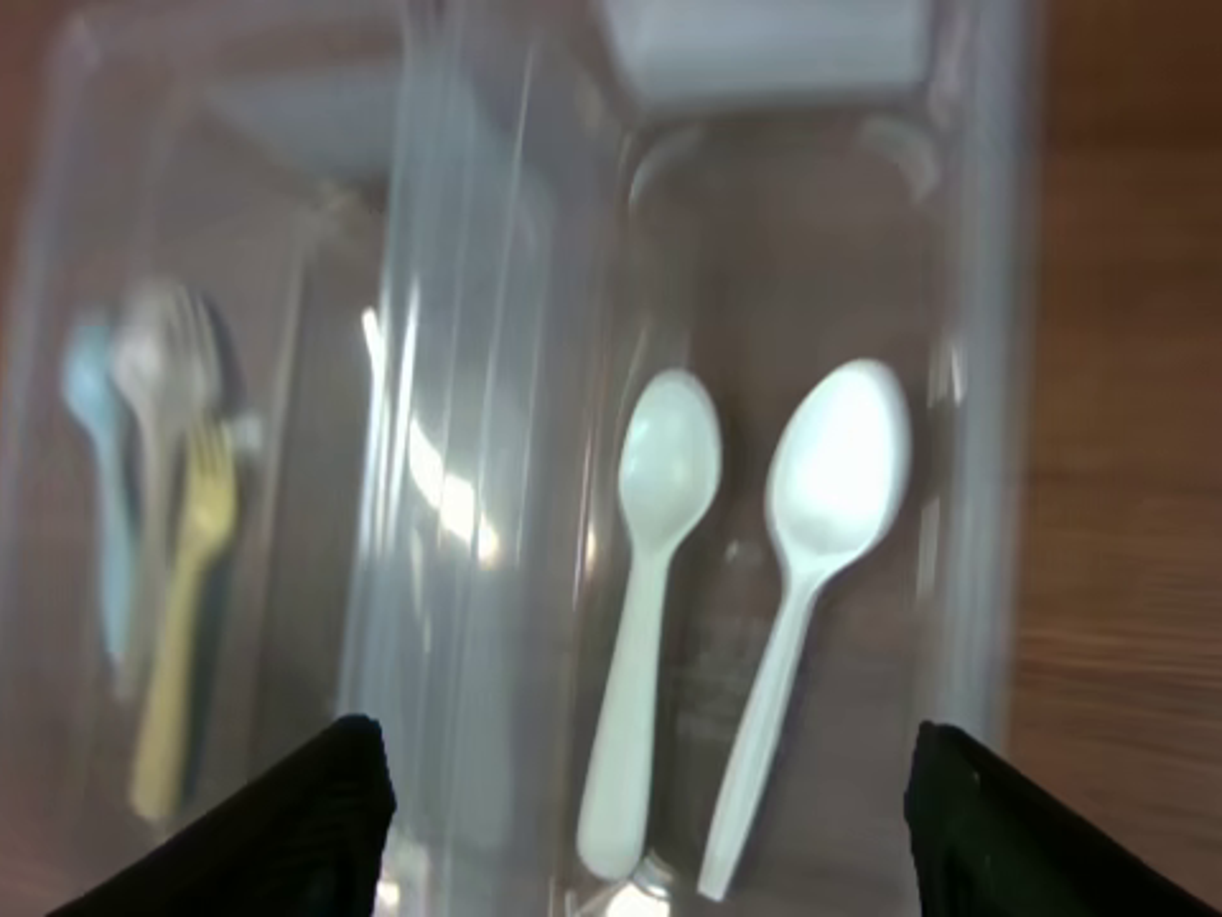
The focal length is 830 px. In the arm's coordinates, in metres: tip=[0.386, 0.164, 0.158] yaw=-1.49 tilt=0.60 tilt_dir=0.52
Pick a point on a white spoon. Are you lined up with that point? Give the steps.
White spoon: at (673, 436)
Going straight down, the gripper lands at: (799, 628)
Gap right in the picture: about -0.041 m
Gap up in the picture: about 0.061 m
Picture right, in the arm's axes = (cos(yaw), sin(yaw)) = (cos(-1.49), sin(-1.49)) = (0.081, -0.997)
Picture up, in the arm's axes = (-sin(yaw), cos(yaw)) = (0.997, 0.081)
Move = gap right * picture right + gap up * picture up = -0.041 * (0.081, -0.997) + 0.061 * (0.997, 0.081) = (0.057, 0.046) m
New position = tip + move = (0.386, 0.164) + (0.057, 0.046) = (0.443, 0.210) m
Length of the move = sqrt(0.057^2 + 0.046^2) = 0.073 m
Lined up (within 0.02 m)? 0.073 >= 0.02, so no
